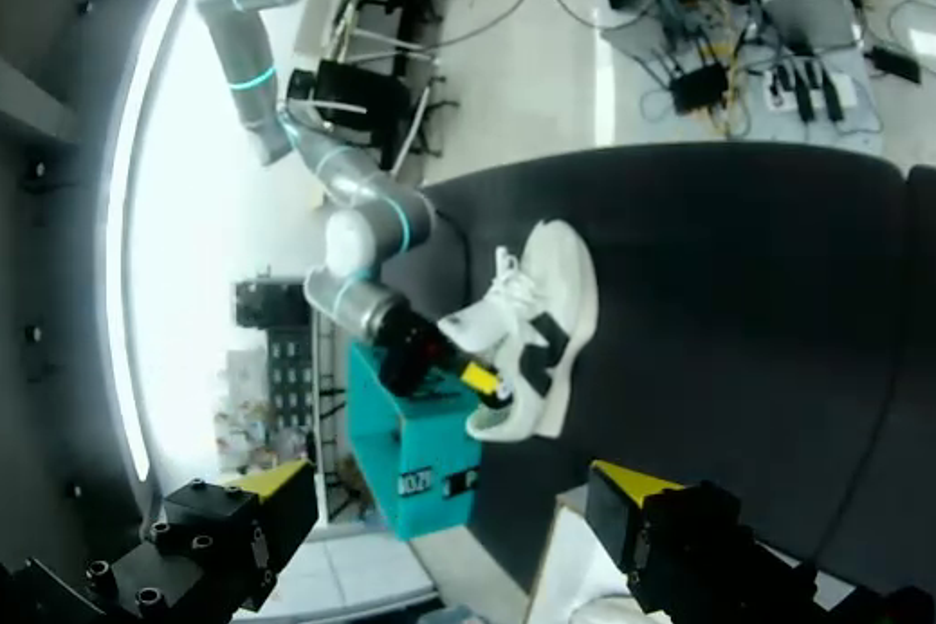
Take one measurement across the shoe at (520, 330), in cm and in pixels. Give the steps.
Actual size ≈ 22.3 cm
Edges: (513, 257), (530, 435)
Apparent size = √((530 - 513)² + (435 - 257)²) = 179 px
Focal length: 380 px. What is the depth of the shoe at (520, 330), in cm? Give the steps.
Distance from the camera = focal length · actual size / apparent size = 380 · 22.3 / 179 = 47.3 cm
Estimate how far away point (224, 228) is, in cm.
268.0
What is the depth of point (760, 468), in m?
0.247
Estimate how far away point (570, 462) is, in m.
0.475
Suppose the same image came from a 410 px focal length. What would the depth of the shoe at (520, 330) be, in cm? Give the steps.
Distance from the camera = focal length · actual size / apparent size = 410 · 22.3 / 179 = 51.1 cm
